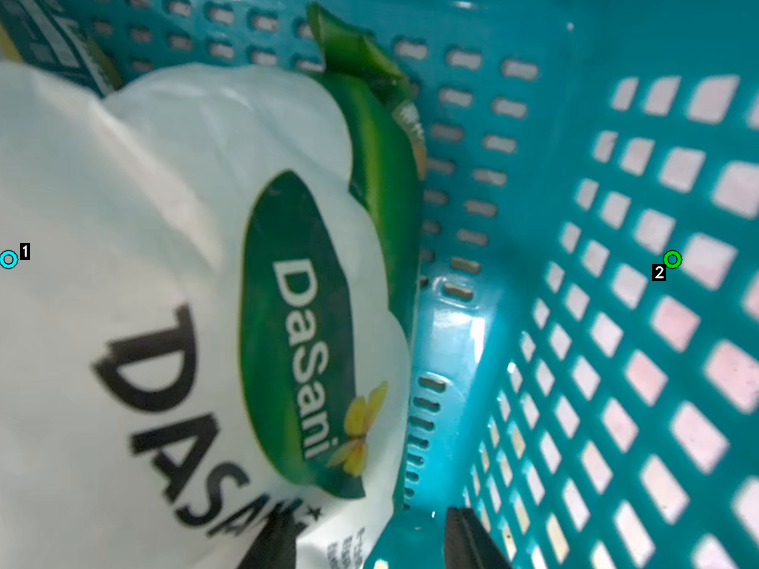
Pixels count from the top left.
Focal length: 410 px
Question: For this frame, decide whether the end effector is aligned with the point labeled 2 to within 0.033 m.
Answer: nope

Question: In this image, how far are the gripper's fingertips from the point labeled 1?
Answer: around 0.084 m

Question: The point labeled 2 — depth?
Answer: around 0.070 m

